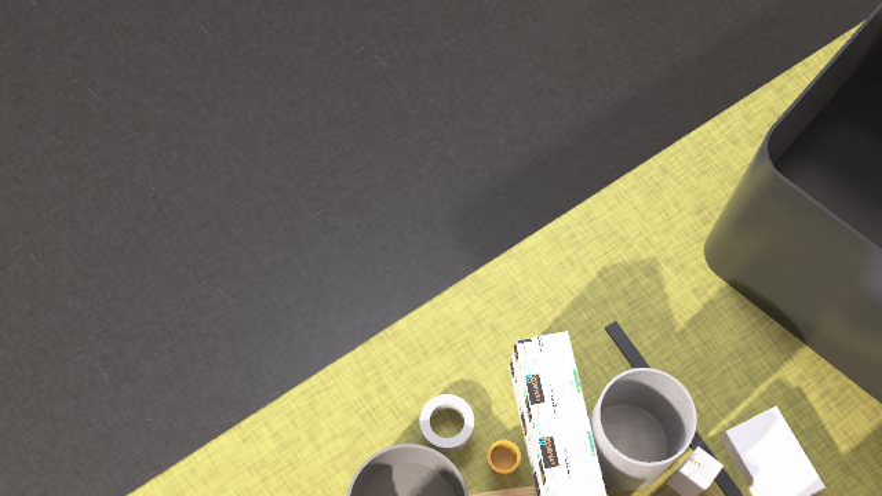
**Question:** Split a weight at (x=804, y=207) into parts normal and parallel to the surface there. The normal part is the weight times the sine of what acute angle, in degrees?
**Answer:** around 0°

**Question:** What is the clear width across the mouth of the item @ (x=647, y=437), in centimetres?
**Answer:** around 7.8 cm

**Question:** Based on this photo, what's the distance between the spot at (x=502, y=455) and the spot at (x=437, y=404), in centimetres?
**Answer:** around 7.6 cm

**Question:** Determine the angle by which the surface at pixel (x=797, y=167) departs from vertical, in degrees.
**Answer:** around 90°

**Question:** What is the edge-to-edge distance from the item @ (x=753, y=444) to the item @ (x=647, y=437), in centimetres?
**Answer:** around 4.7 cm

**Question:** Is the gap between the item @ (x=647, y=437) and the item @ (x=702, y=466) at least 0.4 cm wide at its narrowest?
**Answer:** yep

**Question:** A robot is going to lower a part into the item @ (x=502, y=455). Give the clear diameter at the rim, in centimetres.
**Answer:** around 2.4 cm

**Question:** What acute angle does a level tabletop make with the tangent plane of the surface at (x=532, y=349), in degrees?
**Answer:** around 0°

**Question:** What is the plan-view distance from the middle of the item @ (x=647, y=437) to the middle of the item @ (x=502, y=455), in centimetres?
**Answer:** around 11.4 cm

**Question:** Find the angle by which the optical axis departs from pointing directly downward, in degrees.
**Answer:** around 21°

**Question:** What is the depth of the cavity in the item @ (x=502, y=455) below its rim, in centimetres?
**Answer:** around 1.4 cm

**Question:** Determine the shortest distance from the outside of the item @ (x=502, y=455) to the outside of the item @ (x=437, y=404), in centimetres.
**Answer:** around 2.1 cm

